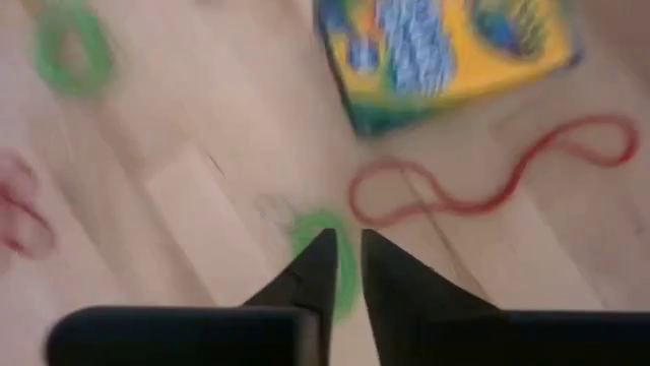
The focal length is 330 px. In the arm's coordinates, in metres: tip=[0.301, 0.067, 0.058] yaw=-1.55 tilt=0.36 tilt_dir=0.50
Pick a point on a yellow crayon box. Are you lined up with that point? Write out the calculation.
Yellow crayon box: pixel (425, 54)
Where the gripper would land: (364, 213)
Error right in the image ~ 0.028 m
Error up in the image ~ 0.075 m
Image right, in the arm's axes = (cos(yaw), sin(yaw)) = (cos(-1.55), sin(-1.55)) = (0.021, -1.000)
Image up, in the arm's axes = (-sin(yaw), cos(yaw)) = (1.000, 0.021)
Move = error right * image right + error up * image up = 0.028 * (0.021, -1.000) + 0.075 * (1.000, 0.021) = (0.076, -0.026) m
Goal = tip + move = (0.301, 0.067) + (0.076, -0.026) = (0.377, 0.041) m
Distance to move = sqrt(0.076**2 + (-0.026)**2) = 0.080 m
Lined up (within 0.02 m)? 0.080 >= 0.02, so no
